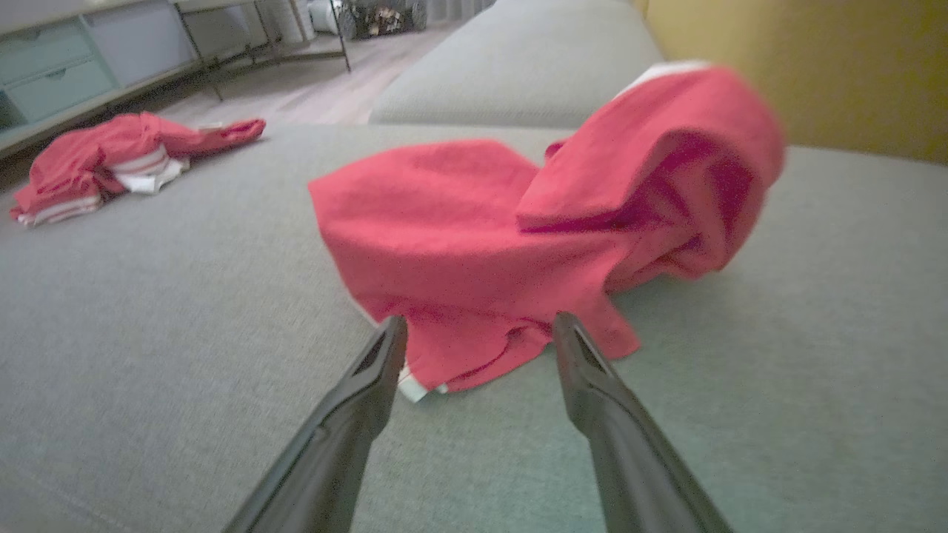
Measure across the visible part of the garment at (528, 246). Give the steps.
True size: about 20.0 cm
Edges: (355, 299), (781, 170)
Size in pixels = sqrt((781 - 355)^2 + (299 - 170)^2) = 445 px
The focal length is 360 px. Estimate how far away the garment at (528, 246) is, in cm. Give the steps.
Distance from the camera = focal length * true size / size in pixels = 360 * 20.0 / 445 = 16.2 cm
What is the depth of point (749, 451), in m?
0.16
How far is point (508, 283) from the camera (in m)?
0.18
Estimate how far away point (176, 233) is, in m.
0.32
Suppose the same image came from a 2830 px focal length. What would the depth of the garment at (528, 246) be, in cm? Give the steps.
Distance from the camera = focal length * true size / size in pixels = 2830 * 20.0 / 445 = 127.2 cm
